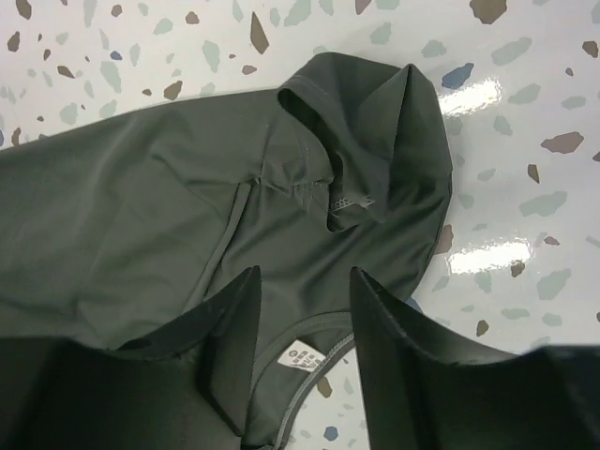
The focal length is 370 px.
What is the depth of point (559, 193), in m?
0.220
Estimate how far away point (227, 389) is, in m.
0.090
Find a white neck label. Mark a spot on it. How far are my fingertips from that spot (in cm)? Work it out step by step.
Where the fingertips would meet: at (304, 275), depth ≈ 14.9 cm
White neck label: at (302, 356), depth ≈ 30.1 cm
Ahead = object depth − fingertip depth = 30.1 − 14.9 = 15.2 cm
Right of the fingertips ≈ -0.3 cm
Down from the fingertips ≈ 8.5 cm
Distance = √(ahead² + right² + down²) = √(15.2² + (-0.3)² + 8.5²) = 17.4 cm
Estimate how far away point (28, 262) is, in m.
0.369
